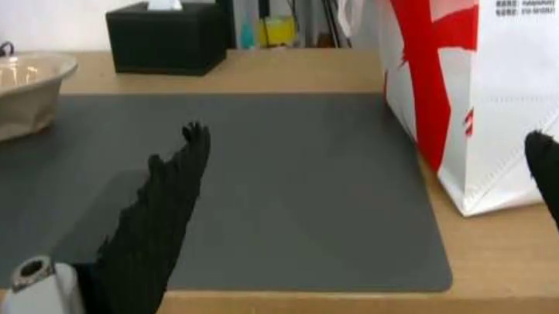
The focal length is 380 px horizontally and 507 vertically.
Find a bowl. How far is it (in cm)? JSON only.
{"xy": [10, 93], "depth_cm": 48.6}
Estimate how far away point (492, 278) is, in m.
0.347
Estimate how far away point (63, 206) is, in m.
0.426
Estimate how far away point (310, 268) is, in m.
0.358
